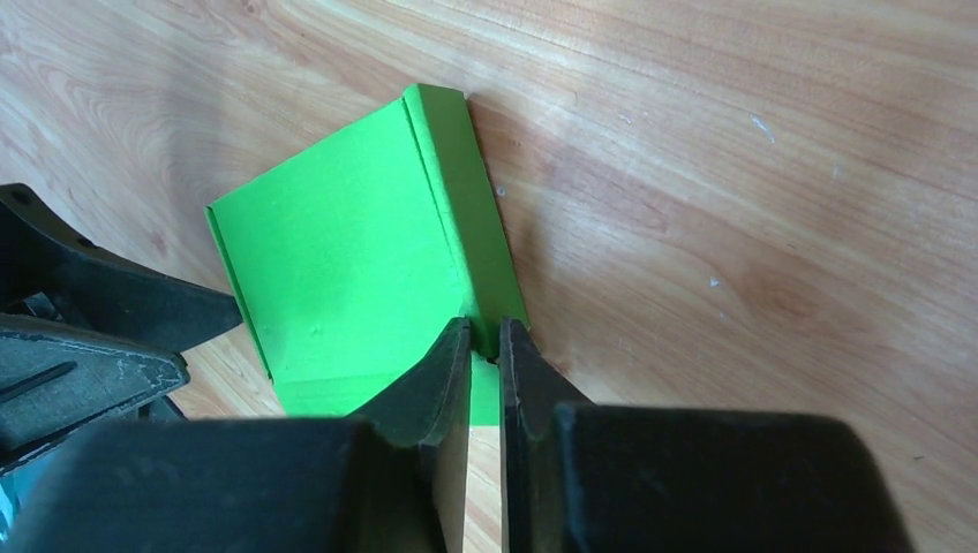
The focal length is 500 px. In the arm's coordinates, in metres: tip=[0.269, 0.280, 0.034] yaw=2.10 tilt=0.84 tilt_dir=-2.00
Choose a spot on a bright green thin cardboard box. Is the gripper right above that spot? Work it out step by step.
Bright green thin cardboard box: at (361, 239)
Spot straight below the gripper: (505, 313)
Error right in the picture: about -0.038 m
Error up in the picture: about 0.026 m
Picture right, in the arm's axes = (cos(yaw), sin(yaw)) = (cos(2.10), sin(2.10)) = (-0.505, 0.863)
Picture up, in the arm's axes = (-sin(yaw), cos(yaw)) = (-0.863, -0.505)
Move = error right * picture right + error up * picture up = -0.038 * (-0.505, 0.863) + 0.026 * (-0.863, -0.505) = (-0.003, -0.046) m
Goal = tip + move = (0.269, 0.280) + (-0.003, -0.046) = (0.266, 0.234) m
Distance to move = sqrt((-0.003)^2 + (-0.046)^2) = 0.046 m
Lined up (within 0.02 m)? 0.046 >= 0.02, so no
